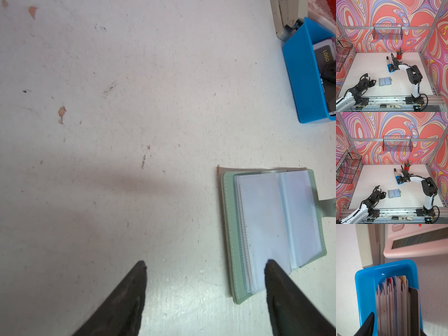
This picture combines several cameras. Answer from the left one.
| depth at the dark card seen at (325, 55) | 22cm |
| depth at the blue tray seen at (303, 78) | 22cm |
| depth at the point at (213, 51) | 19cm |
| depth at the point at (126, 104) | 15cm |
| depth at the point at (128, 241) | 14cm |
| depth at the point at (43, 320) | 12cm |
